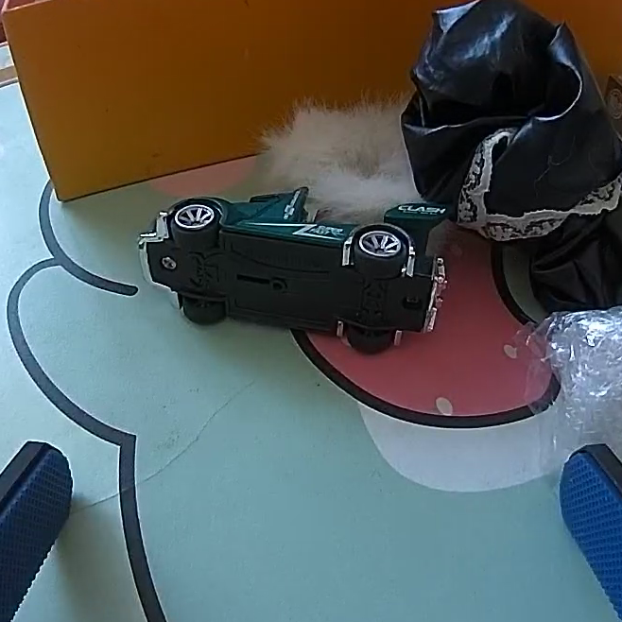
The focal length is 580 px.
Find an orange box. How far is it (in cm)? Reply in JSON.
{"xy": [164, 33], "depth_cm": 14.2}
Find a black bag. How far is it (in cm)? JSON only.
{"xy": [511, 140], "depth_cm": 11.6}
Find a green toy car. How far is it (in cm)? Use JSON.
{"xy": [254, 260], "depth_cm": 12.5}
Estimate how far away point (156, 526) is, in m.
0.106
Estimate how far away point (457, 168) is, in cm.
12.8
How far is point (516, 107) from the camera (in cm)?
11.8
